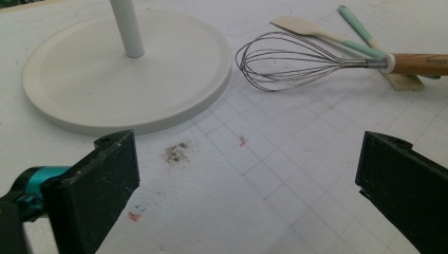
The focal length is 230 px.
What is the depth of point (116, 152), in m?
0.08
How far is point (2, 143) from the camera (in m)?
0.18
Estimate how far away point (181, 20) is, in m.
0.30
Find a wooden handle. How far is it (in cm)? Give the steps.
Location: (412, 64)
Edge pixels: (419, 54), (419, 74)
Size in the image = 74 - 54 = 20 px
Actual size ≈ 2.0 cm
Depth = focal length * actual size / size in the image = 230 * 2.0 / 20 = 23.0 cm
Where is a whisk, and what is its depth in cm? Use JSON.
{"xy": [280, 50], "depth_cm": 28.5}
